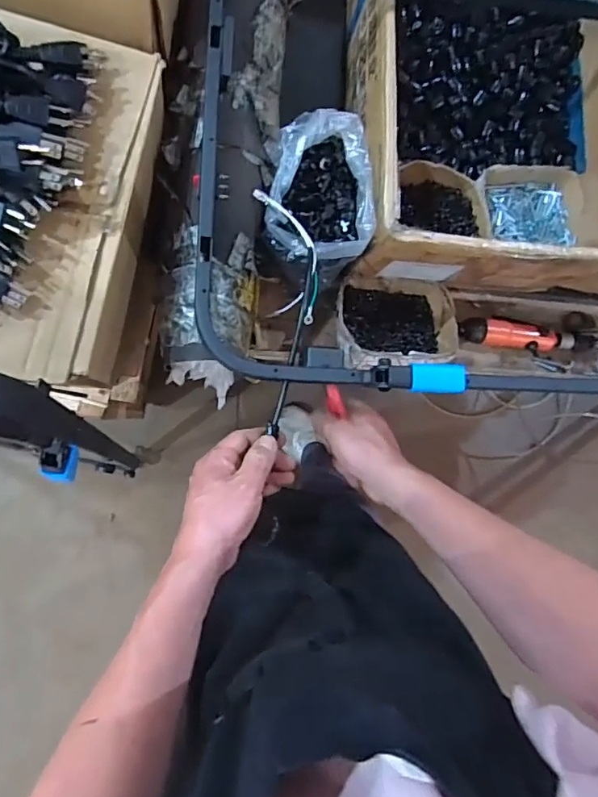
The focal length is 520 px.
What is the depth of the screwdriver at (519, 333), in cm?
83.6
